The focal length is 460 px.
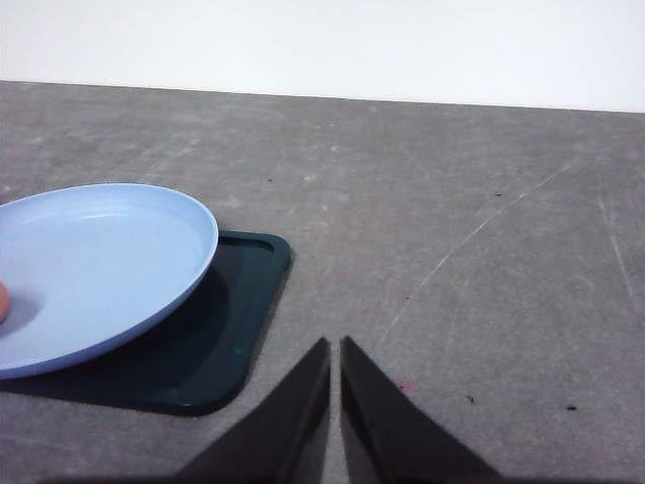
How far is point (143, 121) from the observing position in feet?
2.016

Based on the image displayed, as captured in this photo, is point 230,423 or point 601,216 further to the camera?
point 601,216

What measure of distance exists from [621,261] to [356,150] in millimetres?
291

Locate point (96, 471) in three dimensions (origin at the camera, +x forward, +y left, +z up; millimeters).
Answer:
(219, 105, -107)

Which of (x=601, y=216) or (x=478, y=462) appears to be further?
(x=601, y=216)

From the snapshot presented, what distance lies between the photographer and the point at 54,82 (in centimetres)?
76.0

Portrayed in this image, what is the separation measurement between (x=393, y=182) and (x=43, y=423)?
1.154ft

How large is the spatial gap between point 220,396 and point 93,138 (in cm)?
43.3

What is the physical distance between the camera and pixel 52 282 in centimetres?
32.1

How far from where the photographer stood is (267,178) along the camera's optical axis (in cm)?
47.6

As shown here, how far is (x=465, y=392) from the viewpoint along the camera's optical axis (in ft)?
0.840

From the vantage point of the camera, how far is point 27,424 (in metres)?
0.239

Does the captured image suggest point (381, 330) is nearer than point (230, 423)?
No

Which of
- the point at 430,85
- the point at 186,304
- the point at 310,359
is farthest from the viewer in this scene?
the point at 430,85

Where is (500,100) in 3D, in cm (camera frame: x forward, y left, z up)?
(67.8, -26.2, 20.8)

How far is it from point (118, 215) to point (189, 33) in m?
0.422

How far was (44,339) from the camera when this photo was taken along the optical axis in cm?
27.8

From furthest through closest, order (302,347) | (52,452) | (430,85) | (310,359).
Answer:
(430,85), (302,347), (52,452), (310,359)

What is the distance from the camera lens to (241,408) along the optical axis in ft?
0.812

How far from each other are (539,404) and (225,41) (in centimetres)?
64.0

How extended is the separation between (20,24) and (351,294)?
28.67 inches

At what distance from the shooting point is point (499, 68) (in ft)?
2.149

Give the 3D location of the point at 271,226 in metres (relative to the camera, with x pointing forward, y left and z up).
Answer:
(0.399, 0.044, 0.013)
